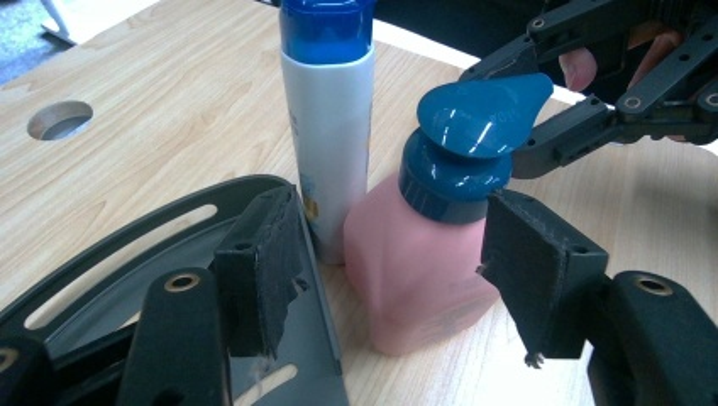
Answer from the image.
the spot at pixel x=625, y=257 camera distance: 25 cm.
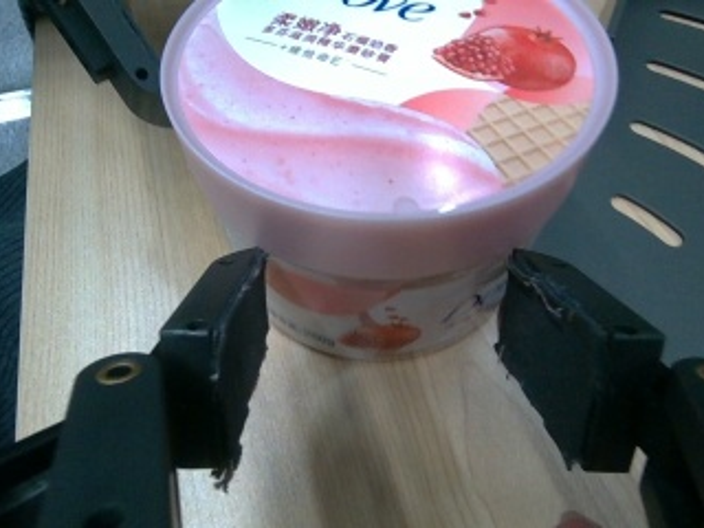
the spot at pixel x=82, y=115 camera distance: 20 cm.
